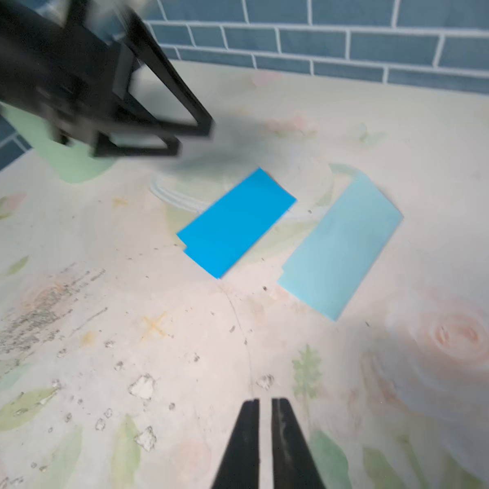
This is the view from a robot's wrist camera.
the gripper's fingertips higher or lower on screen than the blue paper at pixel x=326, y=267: Lower
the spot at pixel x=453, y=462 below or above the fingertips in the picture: Below
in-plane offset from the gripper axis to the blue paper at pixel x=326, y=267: Right: 57 mm / down: 29 mm
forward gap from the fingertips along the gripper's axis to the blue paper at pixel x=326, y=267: 147 mm
